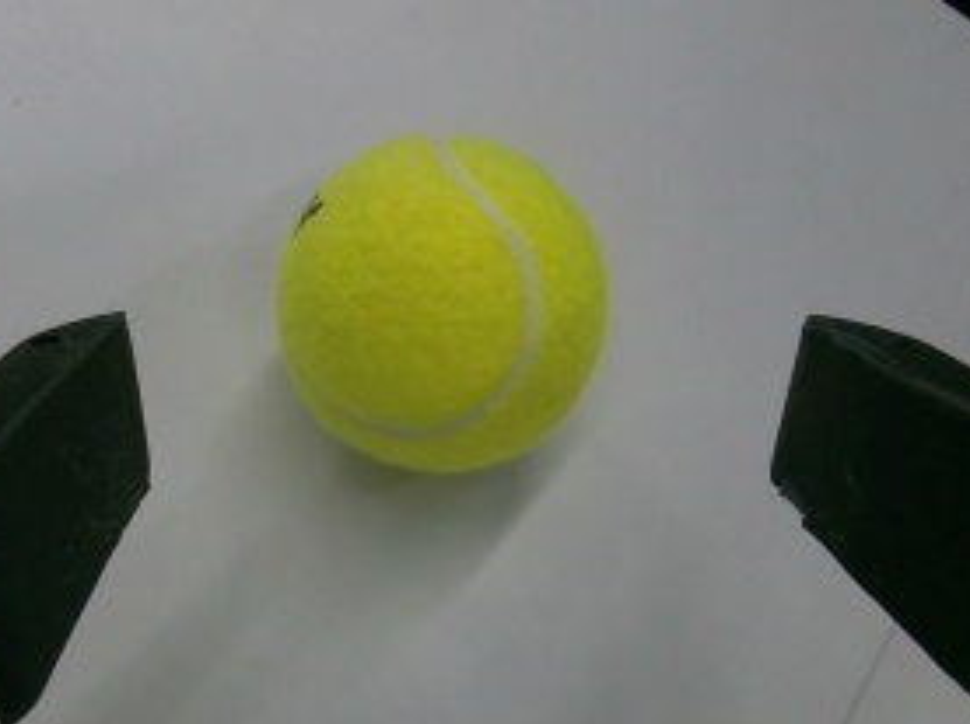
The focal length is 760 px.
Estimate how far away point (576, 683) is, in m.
0.160
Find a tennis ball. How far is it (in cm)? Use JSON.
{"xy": [442, 267], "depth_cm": 12.5}
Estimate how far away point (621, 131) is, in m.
0.248
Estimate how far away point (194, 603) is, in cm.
15.0
